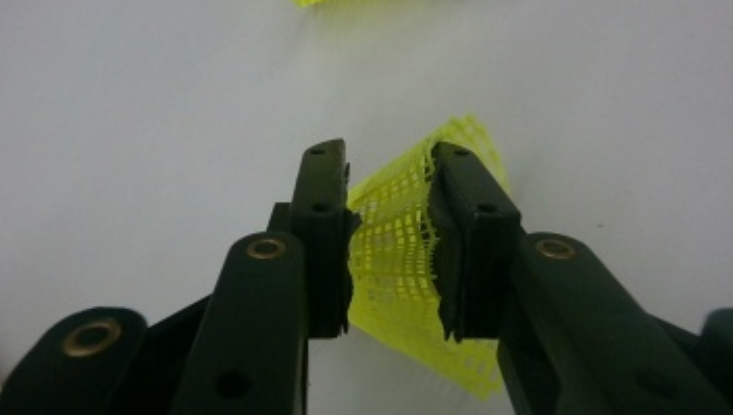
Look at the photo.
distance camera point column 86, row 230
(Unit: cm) It's about 19.0 cm away.
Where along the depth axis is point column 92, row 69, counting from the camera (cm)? 21.8 cm.
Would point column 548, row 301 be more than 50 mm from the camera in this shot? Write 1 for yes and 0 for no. 1
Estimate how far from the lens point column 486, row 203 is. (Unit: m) Approximately 0.084 m.
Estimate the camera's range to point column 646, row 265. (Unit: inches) 4.9 in.
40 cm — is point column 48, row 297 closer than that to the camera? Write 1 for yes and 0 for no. 1
